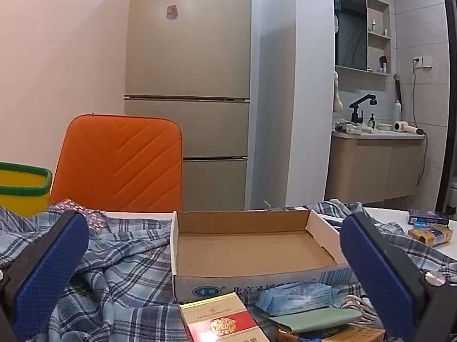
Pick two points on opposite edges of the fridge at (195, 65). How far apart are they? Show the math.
Actual span: about 51.3 cm
Edge pixels: (126, 63), (249, 67)
Span in the image = sqrt((249 - 126)^2 + (67 - 63)^2) = 123 px
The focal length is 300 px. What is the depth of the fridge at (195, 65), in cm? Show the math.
Depth = focal length * actual span / span in the image = 300 * 51.3 / 123 = 125.1 cm
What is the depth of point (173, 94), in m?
1.187
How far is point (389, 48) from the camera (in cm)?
200.9
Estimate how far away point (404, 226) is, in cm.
49.9
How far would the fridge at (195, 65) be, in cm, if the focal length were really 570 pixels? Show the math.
Depth = focal length * actual span / span in the image = 570 * 51.3 / 123 = 237.7 cm
